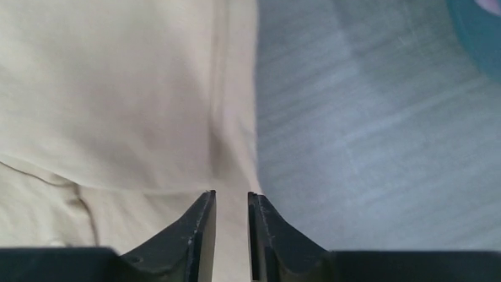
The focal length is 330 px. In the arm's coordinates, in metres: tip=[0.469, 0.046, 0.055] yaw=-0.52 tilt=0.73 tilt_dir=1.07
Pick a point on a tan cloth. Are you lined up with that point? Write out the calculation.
Tan cloth: at (111, 103)
Where the gripper would land if lowered straight down: (234, 192)
Offset right in the image ≈ -0.059 m
Offset up in the image ≈ 0.046 m
Image right, in the arm's axes = (cos(yaw), sin(yaw)) = (cos(-0.52), sin(-0.52)) = (0.868, -0.497)
Image up, in the arm's axes = (-sin(yaw), cos(yaw)) = (0.497, 0.868)
Move = offset right × image right + offset up × image up = -0.059 × (0.868, -0.497) + 0.046 × (0.497, 0.868) = (-0.028, 0.069) m
New position = tip + move = (0.469, 0.046) + (-0.028, 0.069) = (0.441, 0.115) m
Length of the move = √((-0.028)² + 0.069²) = 0.074 m
Lined up (within 0.02 m)? 0.074 ≥ 0.02, so no
